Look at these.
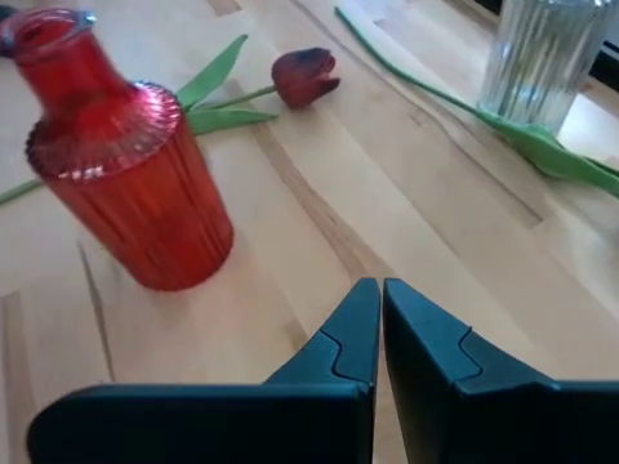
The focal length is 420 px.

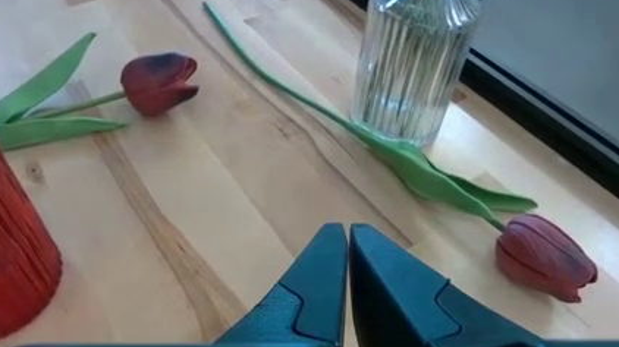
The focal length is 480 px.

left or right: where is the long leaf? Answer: Right.
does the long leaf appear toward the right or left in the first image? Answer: Left.
